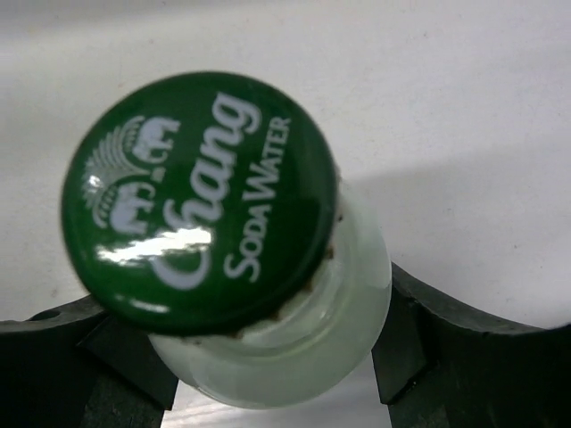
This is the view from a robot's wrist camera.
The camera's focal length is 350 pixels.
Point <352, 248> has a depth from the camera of 89 millimetres.
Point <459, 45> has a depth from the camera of 242 millimetres.
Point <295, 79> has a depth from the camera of 241 millimetres.
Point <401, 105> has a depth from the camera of 232 millimetres.
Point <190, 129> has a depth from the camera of 63 millimetres.
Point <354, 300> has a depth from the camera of 88 millimetres.
